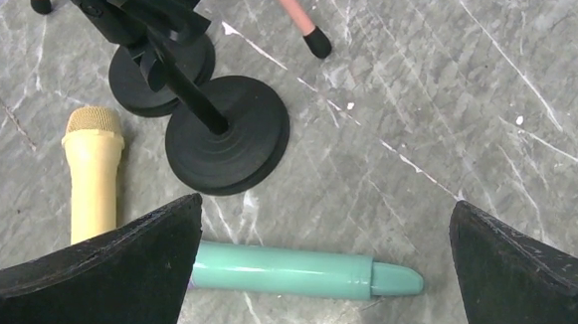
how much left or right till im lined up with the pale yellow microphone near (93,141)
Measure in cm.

left by 21 centimeters

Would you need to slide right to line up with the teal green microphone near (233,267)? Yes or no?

no

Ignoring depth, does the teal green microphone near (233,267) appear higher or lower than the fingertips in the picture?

lower

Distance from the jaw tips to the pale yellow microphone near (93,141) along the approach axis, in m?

0.16 meters

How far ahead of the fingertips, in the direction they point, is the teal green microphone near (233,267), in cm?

5 centimeters

